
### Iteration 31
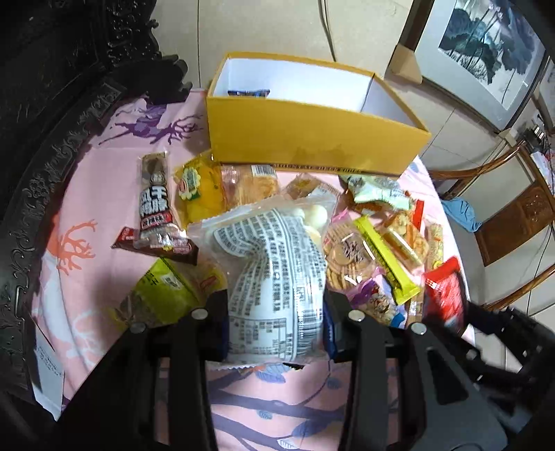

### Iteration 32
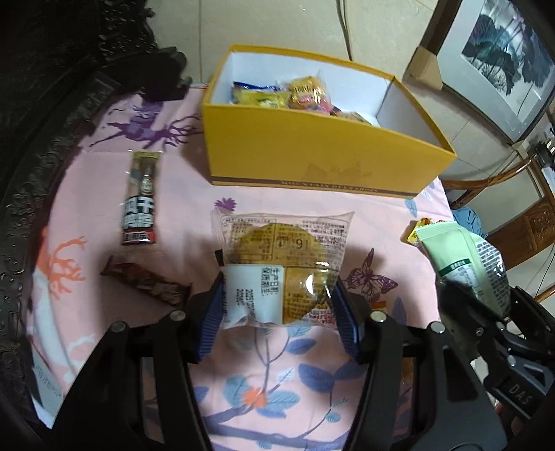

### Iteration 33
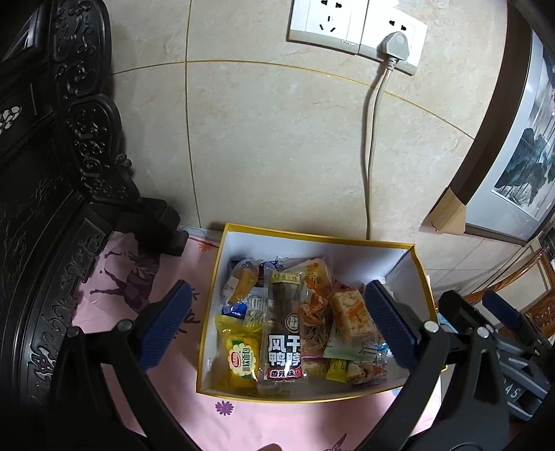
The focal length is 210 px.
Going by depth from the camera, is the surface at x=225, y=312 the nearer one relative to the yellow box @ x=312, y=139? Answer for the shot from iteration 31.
yep
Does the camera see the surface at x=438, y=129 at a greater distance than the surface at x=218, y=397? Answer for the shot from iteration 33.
yep
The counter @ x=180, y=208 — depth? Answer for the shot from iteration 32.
0.244 metres
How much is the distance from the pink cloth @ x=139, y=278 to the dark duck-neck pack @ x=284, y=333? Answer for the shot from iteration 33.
0.287 metres
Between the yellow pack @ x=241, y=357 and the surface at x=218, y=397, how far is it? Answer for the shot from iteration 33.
0.069 metres
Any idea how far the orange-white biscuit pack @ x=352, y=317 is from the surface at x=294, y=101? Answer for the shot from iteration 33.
0.303 metres
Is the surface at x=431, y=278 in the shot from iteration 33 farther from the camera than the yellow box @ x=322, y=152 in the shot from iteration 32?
yep
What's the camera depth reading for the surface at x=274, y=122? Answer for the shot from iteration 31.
0.235 metres
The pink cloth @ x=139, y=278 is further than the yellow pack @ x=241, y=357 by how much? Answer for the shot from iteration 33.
0.114 metres
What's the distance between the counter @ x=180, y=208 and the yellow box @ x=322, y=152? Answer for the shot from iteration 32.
0.180 metres
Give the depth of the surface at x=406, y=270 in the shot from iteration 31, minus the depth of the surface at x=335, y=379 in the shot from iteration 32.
0.084 metres
